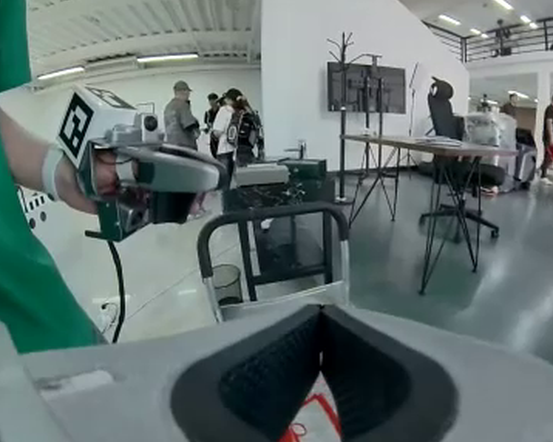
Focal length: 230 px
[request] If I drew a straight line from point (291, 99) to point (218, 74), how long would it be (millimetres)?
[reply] I'd say 2682mm.
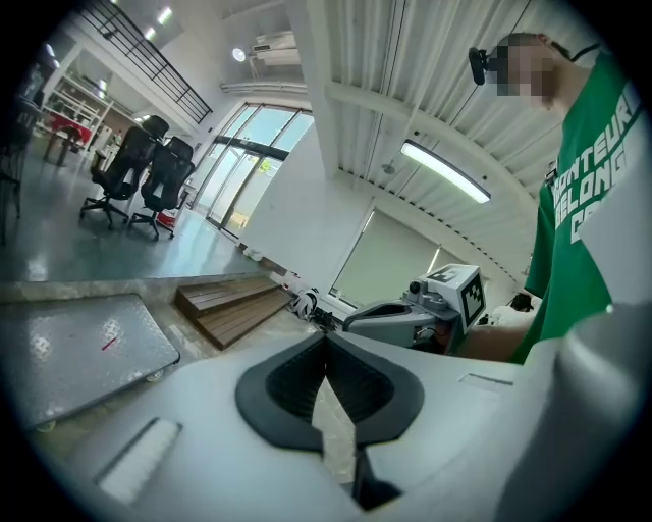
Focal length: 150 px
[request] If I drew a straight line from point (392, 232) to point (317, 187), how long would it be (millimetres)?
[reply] I'd say 1874mm.
